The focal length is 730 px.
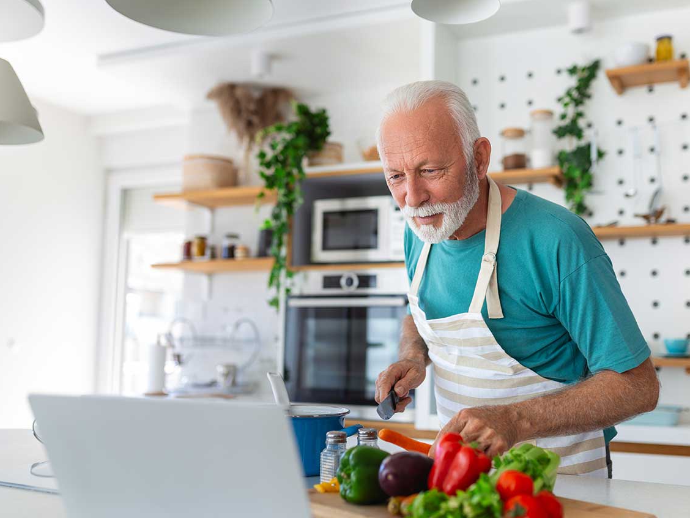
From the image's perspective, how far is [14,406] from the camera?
431 cm

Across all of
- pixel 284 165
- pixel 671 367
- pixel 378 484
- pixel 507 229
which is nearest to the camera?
pixel 378 484

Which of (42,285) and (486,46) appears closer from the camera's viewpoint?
(486,46)

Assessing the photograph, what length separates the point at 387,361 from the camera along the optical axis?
3157mm

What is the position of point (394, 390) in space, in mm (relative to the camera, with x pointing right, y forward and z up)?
(100, 1451, -263)

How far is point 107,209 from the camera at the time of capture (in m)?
5.05

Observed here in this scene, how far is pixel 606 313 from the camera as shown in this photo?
4.39 feet

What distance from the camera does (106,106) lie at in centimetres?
469

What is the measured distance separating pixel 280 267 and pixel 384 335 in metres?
0.62

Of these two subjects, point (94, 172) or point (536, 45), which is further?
point (94, 172)

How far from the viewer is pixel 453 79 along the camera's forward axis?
10.9 feet

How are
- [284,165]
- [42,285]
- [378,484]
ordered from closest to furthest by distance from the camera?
[378,484]
[284,165]
[42,285]

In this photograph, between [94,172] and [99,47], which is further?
[94,172]

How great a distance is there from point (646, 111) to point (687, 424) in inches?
50.5

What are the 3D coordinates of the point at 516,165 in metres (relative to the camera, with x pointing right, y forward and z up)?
(0.72, 3.04, 0.39)

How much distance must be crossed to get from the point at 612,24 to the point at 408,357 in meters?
2.14

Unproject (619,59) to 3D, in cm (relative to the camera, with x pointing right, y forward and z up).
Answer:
(111, 293, 81)

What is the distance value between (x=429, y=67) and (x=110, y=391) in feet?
10.3

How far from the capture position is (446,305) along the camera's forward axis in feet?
5.41

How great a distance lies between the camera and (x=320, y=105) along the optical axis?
13.5ft

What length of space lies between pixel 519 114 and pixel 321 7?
100 cm

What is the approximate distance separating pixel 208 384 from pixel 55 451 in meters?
3.22

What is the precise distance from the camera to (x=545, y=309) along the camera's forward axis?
1.49m
